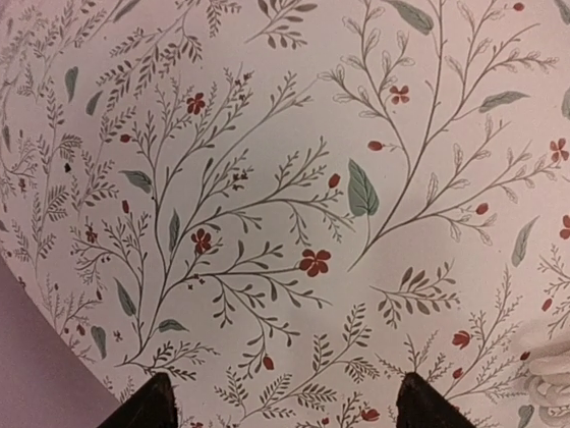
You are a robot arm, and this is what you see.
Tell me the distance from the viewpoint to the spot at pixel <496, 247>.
175 mm
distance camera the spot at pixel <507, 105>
165 mm
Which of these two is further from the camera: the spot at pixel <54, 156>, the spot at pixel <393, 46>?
The spot at pixel <54, 156>
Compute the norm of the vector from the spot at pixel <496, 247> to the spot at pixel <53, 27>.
403 mm
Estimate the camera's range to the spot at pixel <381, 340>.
200 mm
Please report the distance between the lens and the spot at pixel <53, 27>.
248 mm
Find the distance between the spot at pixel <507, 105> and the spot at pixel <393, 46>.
75 mm
